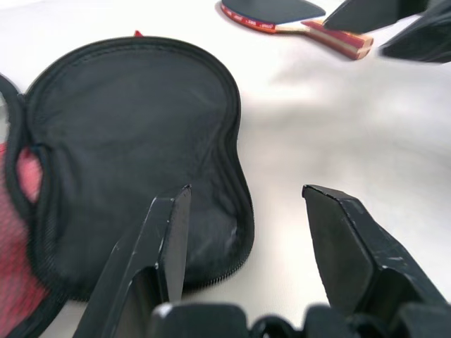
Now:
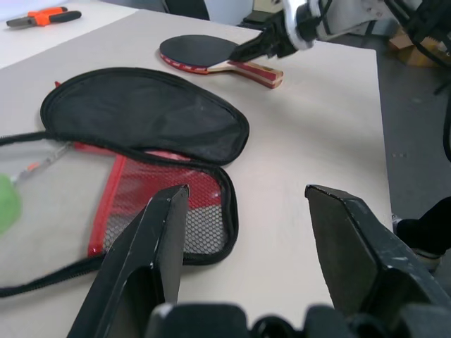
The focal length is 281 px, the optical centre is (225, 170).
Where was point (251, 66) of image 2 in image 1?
[332, 29]
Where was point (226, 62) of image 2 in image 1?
[300, 22]
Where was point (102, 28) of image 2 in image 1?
out of view
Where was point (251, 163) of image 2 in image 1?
[319, 146]
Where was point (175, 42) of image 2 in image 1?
out of view
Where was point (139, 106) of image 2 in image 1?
[186, 55]
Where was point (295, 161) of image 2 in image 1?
[381, 155]
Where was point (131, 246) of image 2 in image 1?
on the gripper
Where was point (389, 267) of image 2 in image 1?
on the gripper
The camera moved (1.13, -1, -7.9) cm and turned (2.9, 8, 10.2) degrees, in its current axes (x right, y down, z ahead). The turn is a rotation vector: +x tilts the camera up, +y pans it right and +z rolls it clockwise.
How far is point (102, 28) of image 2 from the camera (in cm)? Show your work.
Same point in image 1: out of view, so can't triangulate
Depth ≈ 61.4 cm
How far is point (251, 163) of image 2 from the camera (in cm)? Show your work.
Same point in image 1: (319, 146)
Lens distortion: small
Without the rotation = (319, 146) rotated by (-2.9, -8, -10.2) degrees = (273, 149)
Shift in x = 273 − 251 = 22 px
Pixels from centre = 273 − 225 = 48 px
Depth = (focal length × move right − pixels from centre × move ahead) ÷ shift = (281 × 1.13 − 48 × (-7.9)) ÷ 22 = (317.53 − (-379.2)) ÷ 22 = 696.73 ÷ 22 = 31.7 cm
